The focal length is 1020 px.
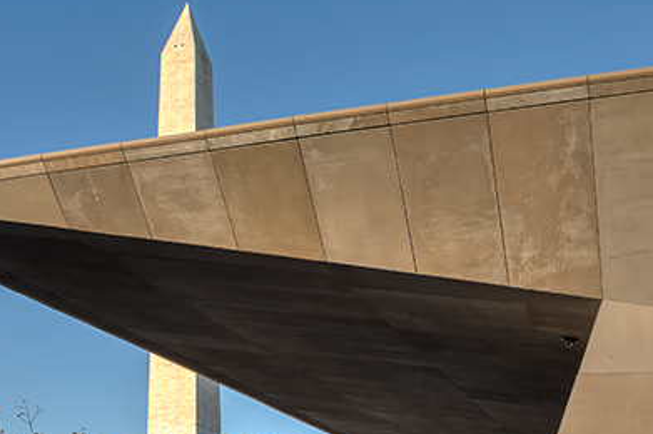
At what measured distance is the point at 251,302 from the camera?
45.2 feet

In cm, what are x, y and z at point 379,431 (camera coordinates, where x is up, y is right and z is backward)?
(-491, 121, -2300)

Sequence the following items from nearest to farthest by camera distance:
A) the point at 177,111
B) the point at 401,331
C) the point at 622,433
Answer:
the point at 622,433 → the point at 401,331 → the point at 177,111

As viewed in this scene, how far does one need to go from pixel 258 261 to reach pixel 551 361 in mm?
4794

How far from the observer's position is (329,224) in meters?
11.7

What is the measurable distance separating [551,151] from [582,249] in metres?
1.19

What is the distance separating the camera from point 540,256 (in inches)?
452

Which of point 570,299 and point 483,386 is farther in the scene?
point 483,386

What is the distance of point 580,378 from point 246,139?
470 centimetres

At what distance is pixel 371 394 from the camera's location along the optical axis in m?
18.6

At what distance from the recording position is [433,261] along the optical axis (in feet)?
38.1

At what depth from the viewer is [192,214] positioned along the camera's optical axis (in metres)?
11.9

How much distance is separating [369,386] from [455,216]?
698 centimetres

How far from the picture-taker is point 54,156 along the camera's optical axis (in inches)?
476

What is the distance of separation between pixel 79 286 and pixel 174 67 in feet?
118

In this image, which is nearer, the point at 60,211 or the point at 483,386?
the point at 60,211

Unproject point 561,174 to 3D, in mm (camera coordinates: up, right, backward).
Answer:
(482, 2645, -11331)

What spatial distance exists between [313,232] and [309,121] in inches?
49.2

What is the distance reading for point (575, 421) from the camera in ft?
37.6

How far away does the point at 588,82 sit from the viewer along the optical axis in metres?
11.0

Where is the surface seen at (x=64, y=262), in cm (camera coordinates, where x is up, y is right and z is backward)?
(-61, -331, -1346)

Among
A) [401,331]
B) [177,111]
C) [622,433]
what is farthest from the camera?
[177,111]

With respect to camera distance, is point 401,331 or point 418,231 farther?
point 401,331
